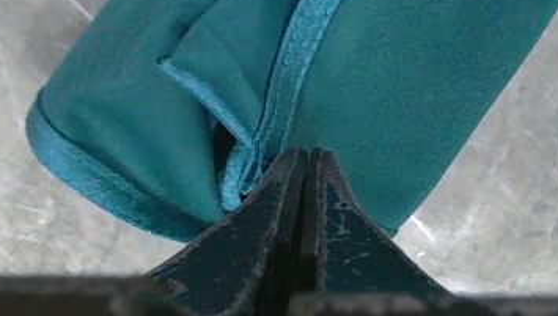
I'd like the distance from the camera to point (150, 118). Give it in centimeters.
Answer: approximately 15.2 centimeters
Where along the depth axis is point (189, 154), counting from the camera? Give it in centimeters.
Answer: approximately 15.6 centimeters
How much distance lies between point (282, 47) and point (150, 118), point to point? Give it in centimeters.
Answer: approximately 3.3 centimeters
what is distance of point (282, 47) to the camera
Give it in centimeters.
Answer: approximately 15.3 centimeters
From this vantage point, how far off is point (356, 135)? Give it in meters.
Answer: approximately 0.172 meters
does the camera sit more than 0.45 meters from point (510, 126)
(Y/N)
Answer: N
